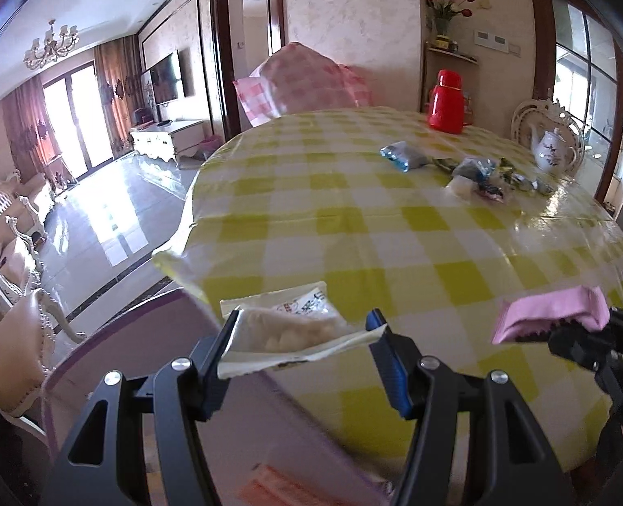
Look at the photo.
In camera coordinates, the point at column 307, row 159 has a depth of 460 mm.
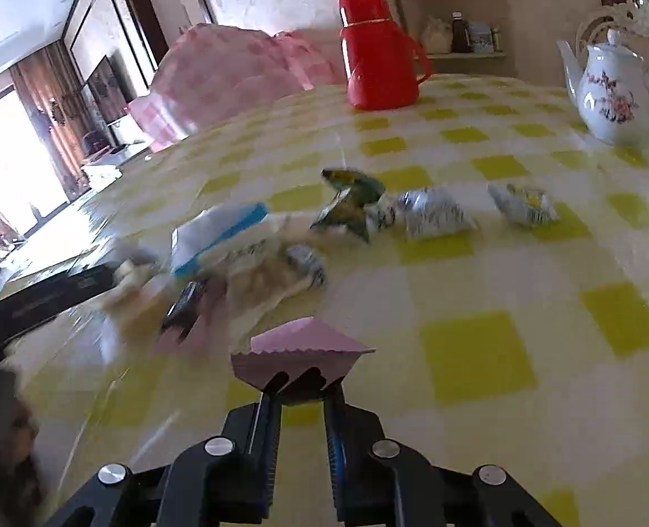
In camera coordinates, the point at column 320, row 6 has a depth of 1079 mm.
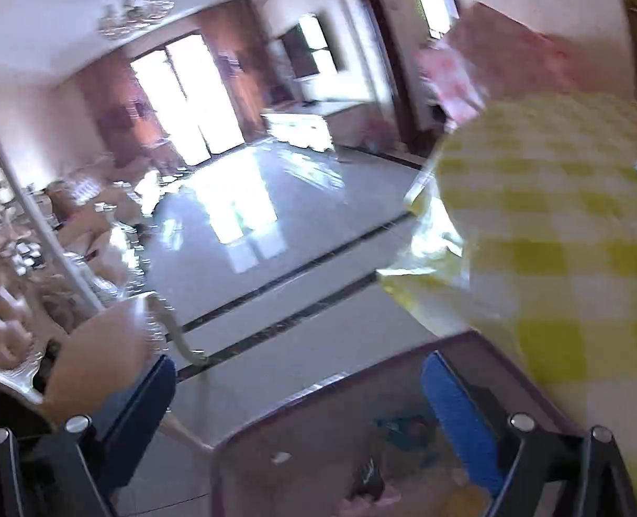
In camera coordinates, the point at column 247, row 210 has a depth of 2697 mm.
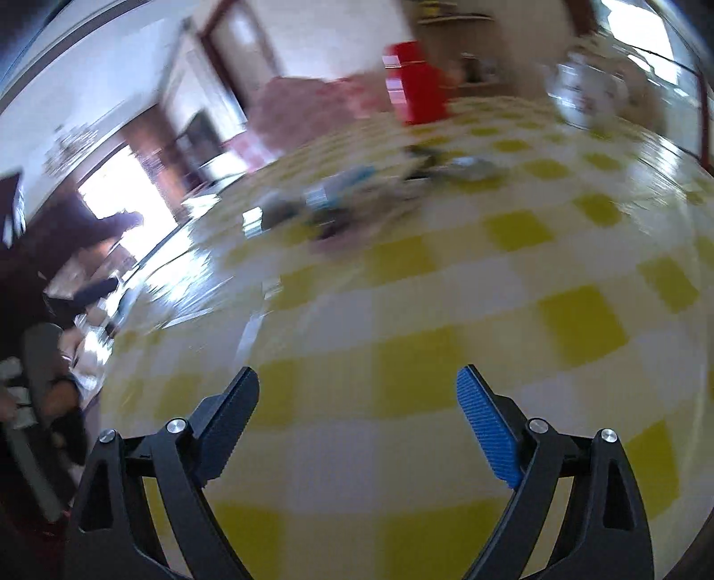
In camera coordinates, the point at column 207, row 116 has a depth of 2379 mm.
